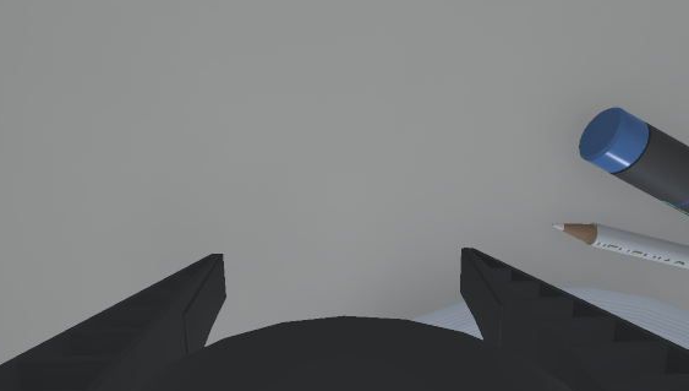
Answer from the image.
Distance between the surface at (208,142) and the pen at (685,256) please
~0.161 meters
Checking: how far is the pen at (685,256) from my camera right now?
~0.163 meters
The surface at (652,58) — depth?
~0.154 meters
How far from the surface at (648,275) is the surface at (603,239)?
~0.028 meters
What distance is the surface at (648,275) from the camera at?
~0.172 meters
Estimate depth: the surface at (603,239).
~0.160 meters
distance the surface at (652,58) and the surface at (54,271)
~0.206 meters
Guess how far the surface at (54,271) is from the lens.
~0.161 meters
